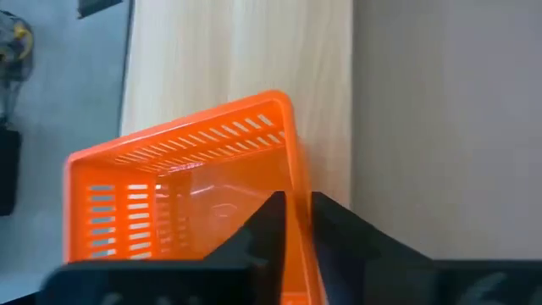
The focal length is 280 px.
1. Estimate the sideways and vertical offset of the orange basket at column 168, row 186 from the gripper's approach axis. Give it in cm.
8.5 cm to the left, then 3.2 cm down.
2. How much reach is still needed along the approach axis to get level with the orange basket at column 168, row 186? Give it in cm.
Approximately 7.8 cm.
